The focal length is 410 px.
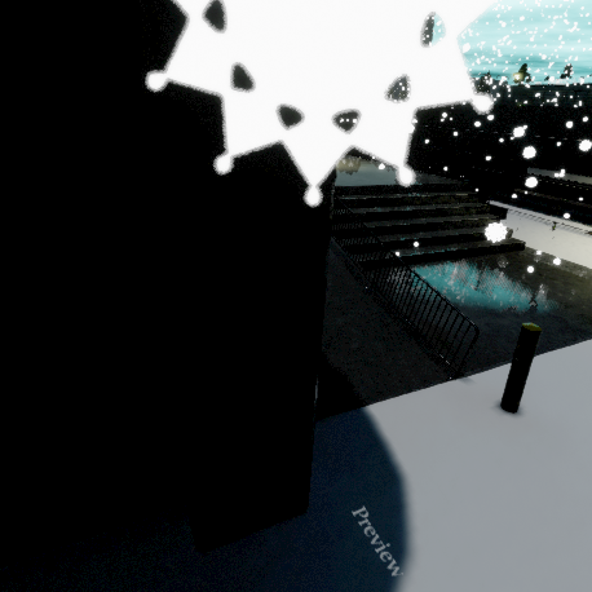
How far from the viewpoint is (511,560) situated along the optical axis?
137 inches

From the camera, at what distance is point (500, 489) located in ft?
13.4

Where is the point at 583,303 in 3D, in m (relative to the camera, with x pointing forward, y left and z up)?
(8.46, -6.08, -0.13)

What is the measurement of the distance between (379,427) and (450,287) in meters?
5.03

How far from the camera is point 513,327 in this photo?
733 cm

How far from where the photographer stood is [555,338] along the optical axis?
23.1ft

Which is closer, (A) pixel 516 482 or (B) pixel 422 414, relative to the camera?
(A) pixel 516 482

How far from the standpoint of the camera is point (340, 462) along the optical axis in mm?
4341

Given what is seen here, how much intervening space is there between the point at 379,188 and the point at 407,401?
8.01 m

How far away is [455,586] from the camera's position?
129 inches

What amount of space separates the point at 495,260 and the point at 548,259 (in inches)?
68.1

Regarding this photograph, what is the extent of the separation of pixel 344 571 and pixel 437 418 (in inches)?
87.0

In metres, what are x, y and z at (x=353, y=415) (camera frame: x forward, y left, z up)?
(4.97, -0.70, -1.40)

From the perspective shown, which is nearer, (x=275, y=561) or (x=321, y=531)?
(x=275, y=561)

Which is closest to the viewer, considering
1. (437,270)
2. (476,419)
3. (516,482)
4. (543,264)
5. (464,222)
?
(516,482)

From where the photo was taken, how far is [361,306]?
6923mm

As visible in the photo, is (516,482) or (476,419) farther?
(476,419)

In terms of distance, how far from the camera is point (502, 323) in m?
7.44

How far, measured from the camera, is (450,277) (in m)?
9.45

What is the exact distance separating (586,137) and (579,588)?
1637 cm

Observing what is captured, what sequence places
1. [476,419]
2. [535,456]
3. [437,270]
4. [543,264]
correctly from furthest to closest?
[543,264] → [437,270] → [476,419] → [535,456]

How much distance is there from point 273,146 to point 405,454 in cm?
356

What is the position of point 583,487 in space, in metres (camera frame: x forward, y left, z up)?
(4.14, -2.89, -1.90)
